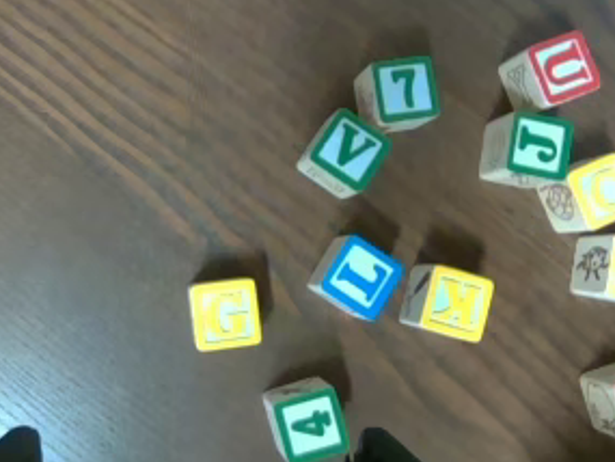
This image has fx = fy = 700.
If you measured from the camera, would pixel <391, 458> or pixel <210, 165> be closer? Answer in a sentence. That's pixel <391, 458>.
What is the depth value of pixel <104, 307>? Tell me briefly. 0.337 m, roughly.
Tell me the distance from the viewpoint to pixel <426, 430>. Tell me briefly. Roughly 0.368 m from the viewpoint.
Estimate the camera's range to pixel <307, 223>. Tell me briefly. Around 0.361 m.
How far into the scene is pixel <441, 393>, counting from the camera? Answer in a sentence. The camera is 0.371 m from pixel <441, 393>.
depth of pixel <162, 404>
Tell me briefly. 0.341 m from the camera.
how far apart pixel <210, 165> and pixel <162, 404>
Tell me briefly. Just about 0.122 m.
